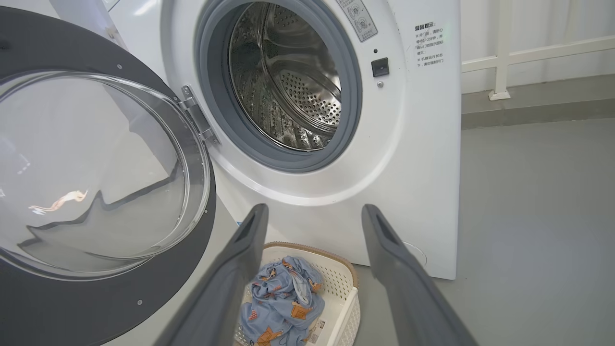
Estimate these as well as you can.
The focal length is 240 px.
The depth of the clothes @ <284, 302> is 46 cm.
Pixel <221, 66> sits 46 cm from the camera.
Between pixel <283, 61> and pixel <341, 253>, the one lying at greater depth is pixel <283, 61>.
